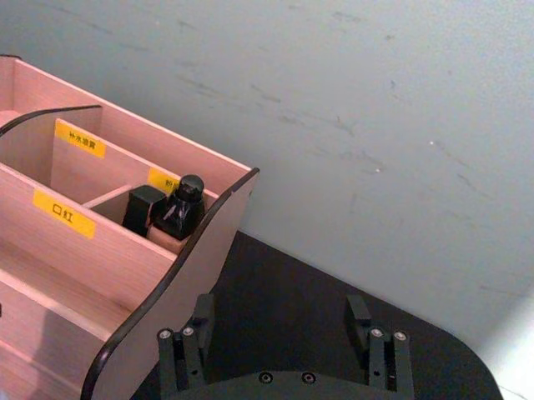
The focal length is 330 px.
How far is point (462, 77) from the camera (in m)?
0.331
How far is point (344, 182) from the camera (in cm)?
40.1
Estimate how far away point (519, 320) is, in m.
0.399
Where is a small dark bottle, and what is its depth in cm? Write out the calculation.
Position in the image: (182, 216)
Opposite edges: (169, 233), (202, 181)
Apparent size = sqrt((202 - 169)^2 + (233 - 181)^2) = 62 px
Physical size ≈ 4.1 cm
Depth = focal length * physical size / apparent size = 330 * 4.1 / 62 = 21.8 cm
